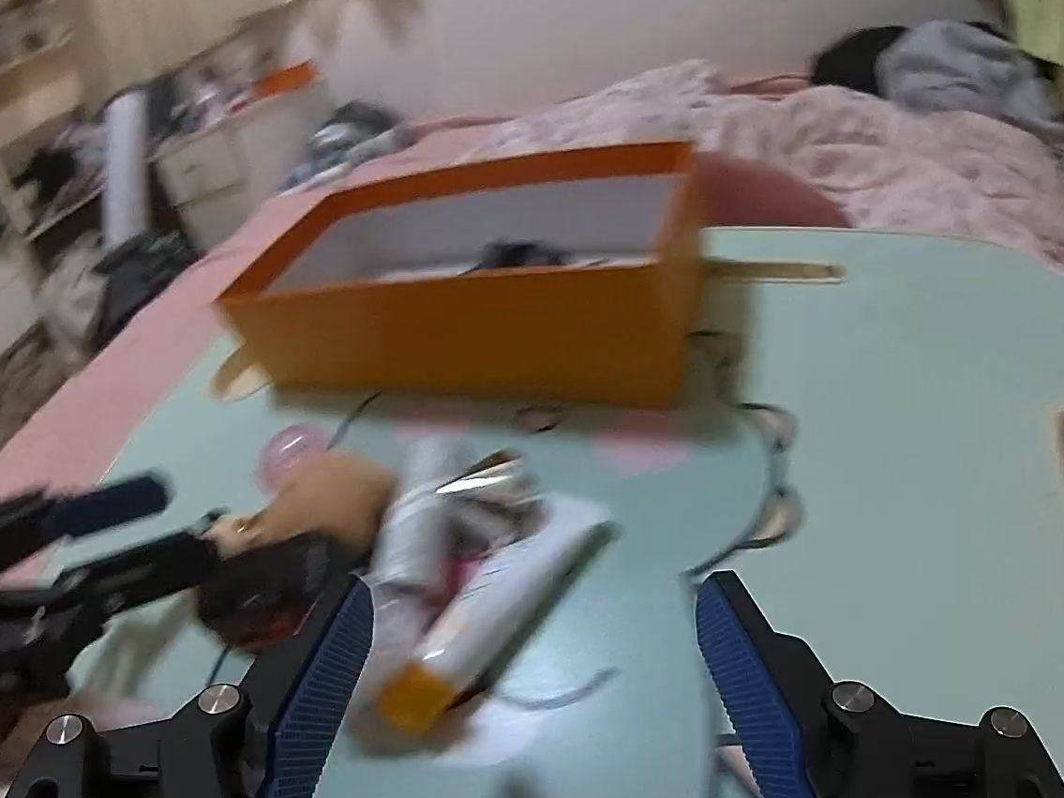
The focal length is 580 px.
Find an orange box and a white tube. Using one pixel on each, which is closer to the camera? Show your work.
Orange box: pixel (368, 294), depth ≈ 22.7 cm
White tube: pixel (519, 574), depth ≈ 17.2 cm
Depths: 17.2 < 22.7
Closer to the camera: white tube
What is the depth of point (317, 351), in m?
0.272
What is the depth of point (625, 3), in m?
1.069
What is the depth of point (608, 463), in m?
0.212
